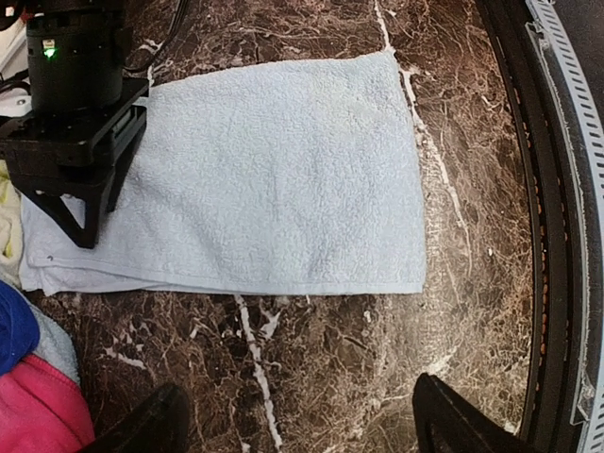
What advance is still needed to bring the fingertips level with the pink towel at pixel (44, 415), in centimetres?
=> 2.7 cm
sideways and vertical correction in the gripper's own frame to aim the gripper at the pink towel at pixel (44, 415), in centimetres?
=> 18.6 cm left, 10.5 cm down
